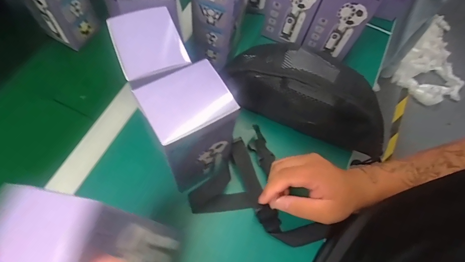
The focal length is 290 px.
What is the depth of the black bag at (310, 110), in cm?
43.3
